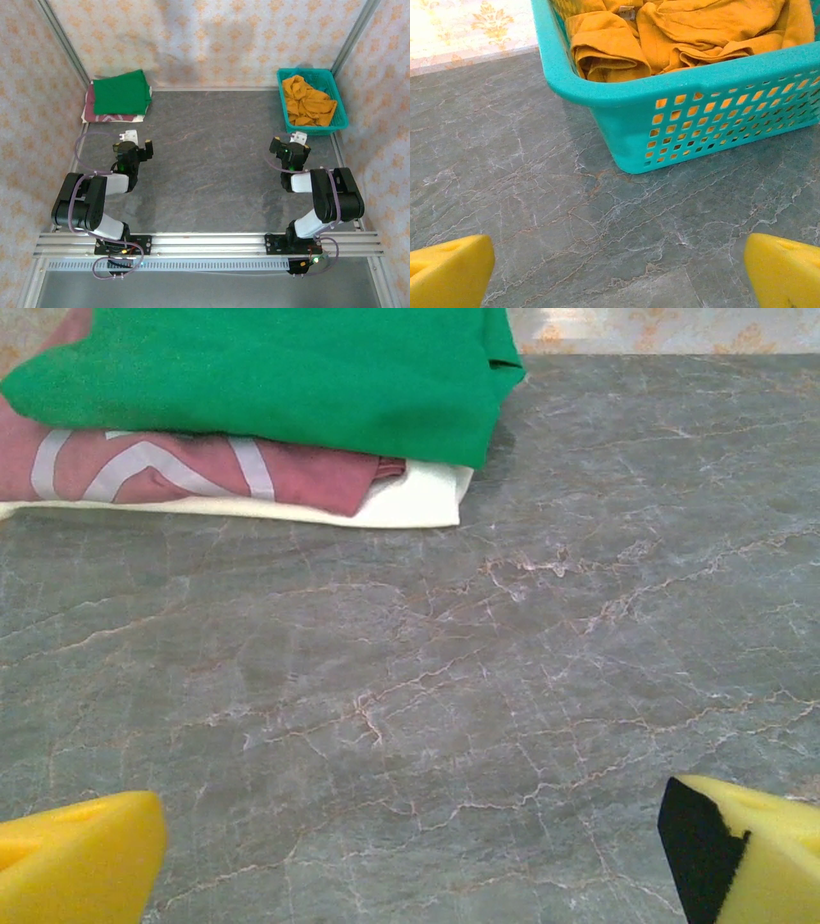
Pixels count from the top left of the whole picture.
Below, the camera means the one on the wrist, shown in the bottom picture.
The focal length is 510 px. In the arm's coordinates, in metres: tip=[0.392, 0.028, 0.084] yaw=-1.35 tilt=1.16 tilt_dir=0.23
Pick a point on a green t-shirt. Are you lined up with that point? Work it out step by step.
Green t-shirt: pixel (282, 380)
Where the gripper would land, going straight down: (419, 894)
Offset right in the picture ≈ -0.058 m
Offset up in the picture ≈ 0.202 m
Picture right, in the arm's axes = (cos(yaw), sin(yaw)) = (cos(-1.35), sin(-1.35)) = (0.219, -0.976)
Picture up, in the arm's axes = (-sin(yaw), cos(yaw)) = (0.976, 0.219)
Move = offset right × picture right + offset up × picture up = -0.058 × (0.219, -0.976) + 0.202 × (0.976, 0.219) = (0.184, 0.101) m
Target = tip + move = (0.392, 0.028) + (0.184, 0.101) = (0.576, 0.129) m
Distance to move = √(0.184² + 0.101²) = 0.210 m
Lined up (within 0.02 m)? 0.210 ≥ 0.02, so no
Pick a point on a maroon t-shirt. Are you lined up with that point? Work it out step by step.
Maroon t-shirt: pixel (168, 467)
Where the gripper would land, going straight down: (419, 894)
Offset right in the picture ≈ -0.115 m
Offset up in the picture ≈ 0.174 m
Picture right, in the arm's axes = (cos(yaw), sin(yaw)) = (cos(-1.35), sin(-1.35)) = (0.219, -0.976)
Picture up, in the arm's axes = (-sin(yaw), cos(yaw)) = (0.976, 0.219)
Move = offset right × picture right + offset up × picture up = -0.115 × (0.219, -0.976) + 0.174 × (0.976, 0.219) = (0.145, 0.150) m
Target = tip + move = (0.392, 0.028) + (0.145, 0.150) = (0.537, 0.178) m
Distance to move = √(0.145² + 0.150²) = 0.209 m
Lined up (within 0.02 m)? 0.209 ≥ 0.02, so no
